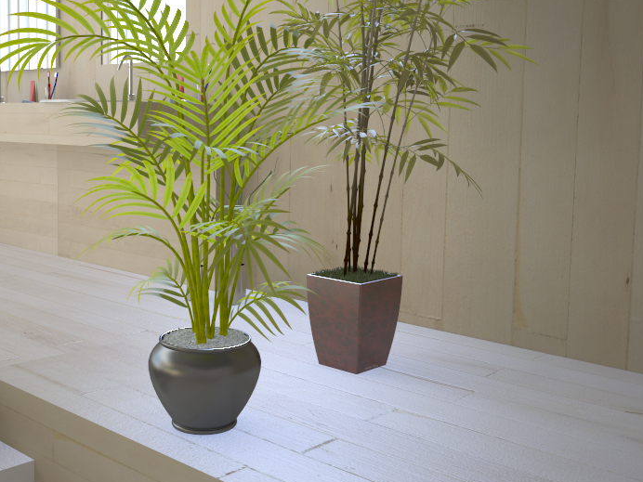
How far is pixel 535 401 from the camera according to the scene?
2.17m

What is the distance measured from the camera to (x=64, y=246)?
13.6ft

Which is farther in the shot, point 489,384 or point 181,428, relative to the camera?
point 489,384

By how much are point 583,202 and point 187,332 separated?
129 cm

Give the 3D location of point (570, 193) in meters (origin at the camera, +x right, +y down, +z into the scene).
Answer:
(0.76, -0.15, 2.53)

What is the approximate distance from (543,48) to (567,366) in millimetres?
965

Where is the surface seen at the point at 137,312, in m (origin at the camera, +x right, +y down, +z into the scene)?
(-0.68, 0.26, 3.02)

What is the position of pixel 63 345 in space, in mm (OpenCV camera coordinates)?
(-806, 325, 2553)

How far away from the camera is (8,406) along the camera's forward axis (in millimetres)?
2174

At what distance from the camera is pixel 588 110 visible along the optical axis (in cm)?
247

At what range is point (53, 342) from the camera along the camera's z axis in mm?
2582

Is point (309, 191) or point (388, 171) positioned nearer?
point (388, 171)

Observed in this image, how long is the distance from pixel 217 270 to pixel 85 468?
0.58m

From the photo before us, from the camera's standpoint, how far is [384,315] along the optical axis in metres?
2.38

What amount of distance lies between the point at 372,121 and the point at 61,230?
6.41ft

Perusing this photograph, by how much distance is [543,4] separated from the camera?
253cm

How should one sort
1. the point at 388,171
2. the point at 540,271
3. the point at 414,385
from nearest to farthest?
the point at 414,385 < the point at 540,271 < the point at 388,171

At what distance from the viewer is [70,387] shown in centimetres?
215

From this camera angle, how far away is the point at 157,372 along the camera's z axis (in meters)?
1.81

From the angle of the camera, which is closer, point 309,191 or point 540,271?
point 540,271

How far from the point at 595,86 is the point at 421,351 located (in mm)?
955

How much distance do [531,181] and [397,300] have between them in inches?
23.6

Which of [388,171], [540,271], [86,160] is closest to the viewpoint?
[540,271]
